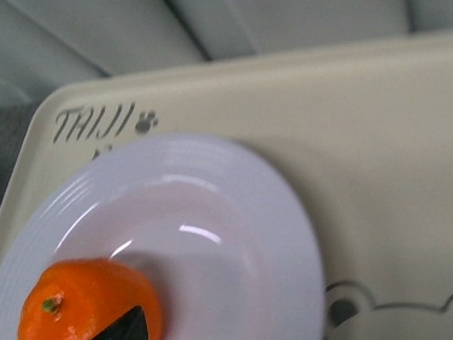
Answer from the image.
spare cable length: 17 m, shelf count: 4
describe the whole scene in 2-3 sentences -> A cream tray with rounded corners holds a glossy white plate with an orange fruit near its edge. The tray has dark lettering and part of a line-drawn cartoon printed on it. Behind it is a grey padded surface with seams, and a dark tip pokes in at the bottom by the fruit.
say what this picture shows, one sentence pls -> An orange citrus fruit sits on a shiny white plate, which is on a cream tray with dark printed lettering and a cartoon drawing.
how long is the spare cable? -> The spare cable is 17 m long.
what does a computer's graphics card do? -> It renders the images and video that get shown on the screen.
Compared with the jaws, is the plate at column 258, row 280 on the left or the right? -> left
What distance along the pointing axis separates the jaws from the orange at column 70, row 308? A rough figure will do. Write numbers in words. -> eleven centimetres
How far is the cream bear tray at column 437, row 158 displaced sideways from the gripper fingers? A rough figure will do. Write numbers in words. -> right: seven centimetres
For alignment with the orange at column 70, row 308, would you move the gripper left or right? -> left
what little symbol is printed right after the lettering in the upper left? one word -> Paw
